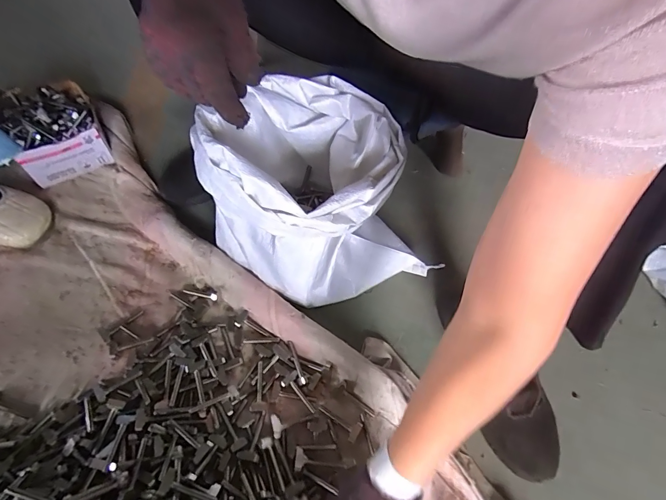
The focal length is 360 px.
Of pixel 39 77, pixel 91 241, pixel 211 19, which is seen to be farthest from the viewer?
pixel 39 77

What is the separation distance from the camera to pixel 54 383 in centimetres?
47.4

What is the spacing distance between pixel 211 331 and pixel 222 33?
376 mm

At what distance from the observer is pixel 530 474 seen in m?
0.430

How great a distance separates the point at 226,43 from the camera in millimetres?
289

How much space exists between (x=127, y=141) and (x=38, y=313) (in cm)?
33.8

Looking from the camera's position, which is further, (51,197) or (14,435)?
(51,197)

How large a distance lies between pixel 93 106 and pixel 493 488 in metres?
0.864

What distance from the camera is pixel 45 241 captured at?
0.574 m

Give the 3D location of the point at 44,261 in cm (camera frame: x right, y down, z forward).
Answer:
(-44.5, 1.8, 56.1)

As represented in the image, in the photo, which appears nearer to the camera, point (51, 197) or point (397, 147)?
point (397, 147)

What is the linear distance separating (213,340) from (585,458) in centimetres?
52.2

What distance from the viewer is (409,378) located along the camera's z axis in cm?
49.4

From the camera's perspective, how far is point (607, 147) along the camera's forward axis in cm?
17.9

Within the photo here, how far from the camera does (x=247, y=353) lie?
0.508 m

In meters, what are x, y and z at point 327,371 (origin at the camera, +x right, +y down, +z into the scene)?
(-0.008, 0.161, 0.484)

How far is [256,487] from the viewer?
1.338 ft

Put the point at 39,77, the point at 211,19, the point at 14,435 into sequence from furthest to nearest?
1. the point at 39,77
2. the point at 14,435
3. the point at 211,19

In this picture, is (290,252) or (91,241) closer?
(290,252)

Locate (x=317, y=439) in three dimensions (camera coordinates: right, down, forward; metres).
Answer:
(-0.019, 0.237, 0.455)

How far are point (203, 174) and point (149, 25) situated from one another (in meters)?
0.145

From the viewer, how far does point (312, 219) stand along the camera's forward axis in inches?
15.38

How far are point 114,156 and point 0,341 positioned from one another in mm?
343
